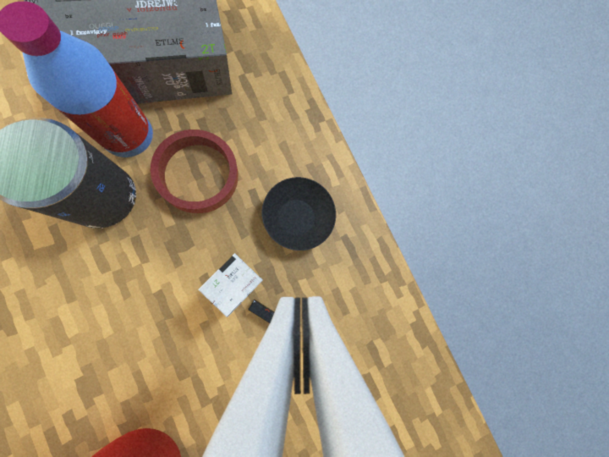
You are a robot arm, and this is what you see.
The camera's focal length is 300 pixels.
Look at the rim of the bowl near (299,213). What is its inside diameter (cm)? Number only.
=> 8.3
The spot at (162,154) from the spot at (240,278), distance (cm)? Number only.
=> 18.2
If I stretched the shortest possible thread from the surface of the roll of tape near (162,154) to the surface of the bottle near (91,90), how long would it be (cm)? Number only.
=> 2.1
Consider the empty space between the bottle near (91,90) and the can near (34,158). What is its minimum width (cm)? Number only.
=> 1.2
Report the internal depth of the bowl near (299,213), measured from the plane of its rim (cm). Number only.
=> 2.5
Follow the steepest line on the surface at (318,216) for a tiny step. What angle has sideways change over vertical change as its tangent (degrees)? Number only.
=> 51
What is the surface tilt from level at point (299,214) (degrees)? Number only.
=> 0
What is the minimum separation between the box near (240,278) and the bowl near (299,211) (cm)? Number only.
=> 3.9
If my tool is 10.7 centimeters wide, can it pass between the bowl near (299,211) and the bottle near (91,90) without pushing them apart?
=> yes
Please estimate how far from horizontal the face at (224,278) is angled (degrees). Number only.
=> 0
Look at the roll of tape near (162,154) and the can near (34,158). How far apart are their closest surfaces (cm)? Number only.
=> 2.3
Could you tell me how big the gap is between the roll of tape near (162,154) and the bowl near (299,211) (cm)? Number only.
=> 3.9
